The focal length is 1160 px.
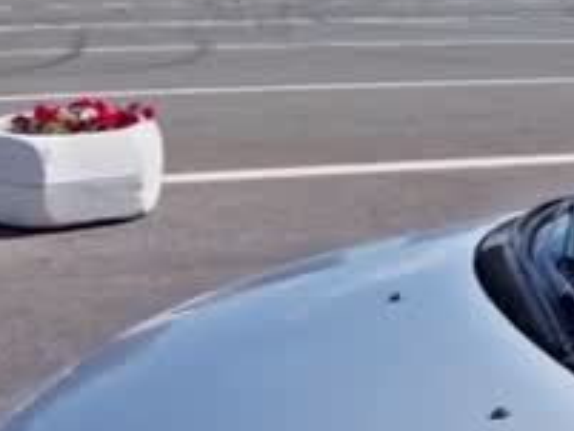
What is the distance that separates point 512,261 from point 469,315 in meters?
0.33

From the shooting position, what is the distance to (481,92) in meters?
10.9

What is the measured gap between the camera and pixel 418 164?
26.1 feet

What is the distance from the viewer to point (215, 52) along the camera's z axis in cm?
1426

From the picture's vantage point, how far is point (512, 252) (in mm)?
2544

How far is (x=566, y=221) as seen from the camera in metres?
2.68

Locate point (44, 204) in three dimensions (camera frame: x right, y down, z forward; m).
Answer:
(-1.26, -0.06, 6.35)

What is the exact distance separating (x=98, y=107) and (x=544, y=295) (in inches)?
194

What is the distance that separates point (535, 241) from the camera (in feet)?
8.53

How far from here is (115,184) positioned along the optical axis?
21.3ft

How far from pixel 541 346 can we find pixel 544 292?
0.88 ft

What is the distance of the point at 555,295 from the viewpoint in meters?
2.23

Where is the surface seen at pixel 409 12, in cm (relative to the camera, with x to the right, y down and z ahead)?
(209, -341, 1953)

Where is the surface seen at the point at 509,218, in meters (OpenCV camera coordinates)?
(0.58, 0.01, 2.97)

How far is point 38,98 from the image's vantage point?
11.1m
